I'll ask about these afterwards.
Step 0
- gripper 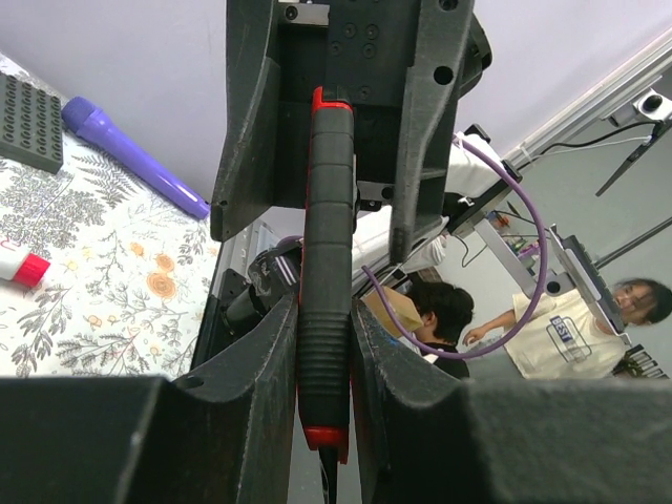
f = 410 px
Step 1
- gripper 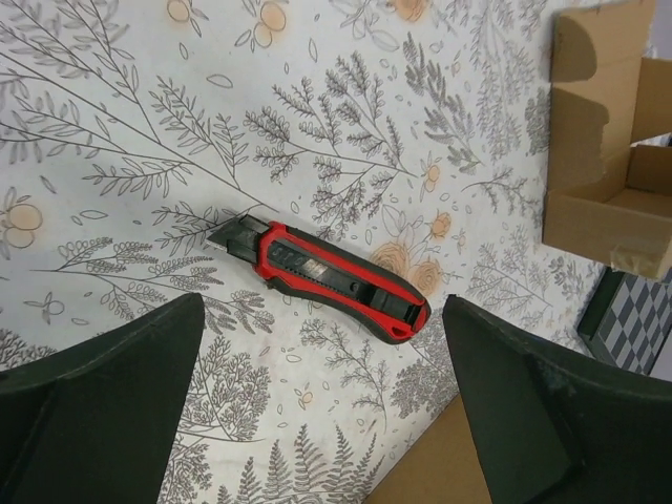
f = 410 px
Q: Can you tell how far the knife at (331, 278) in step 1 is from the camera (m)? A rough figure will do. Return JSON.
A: {"estimate_m": 0.22}
